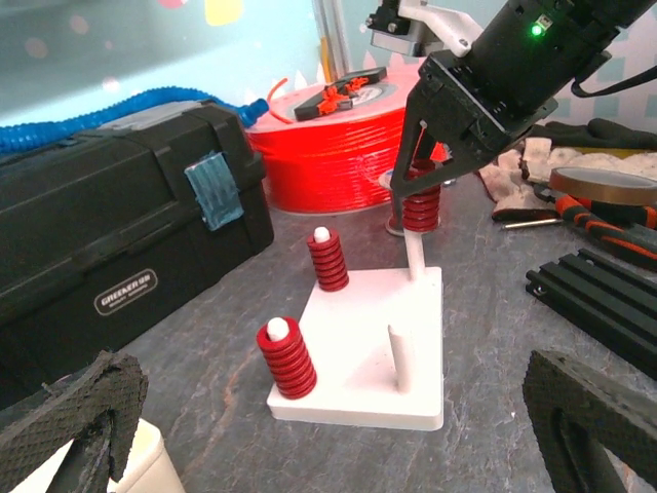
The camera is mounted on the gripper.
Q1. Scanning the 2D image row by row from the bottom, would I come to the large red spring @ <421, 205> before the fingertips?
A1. no

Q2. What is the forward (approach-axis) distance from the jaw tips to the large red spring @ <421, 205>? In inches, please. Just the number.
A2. 9

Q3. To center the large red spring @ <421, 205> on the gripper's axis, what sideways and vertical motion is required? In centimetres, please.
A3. 6 right, then 3 down

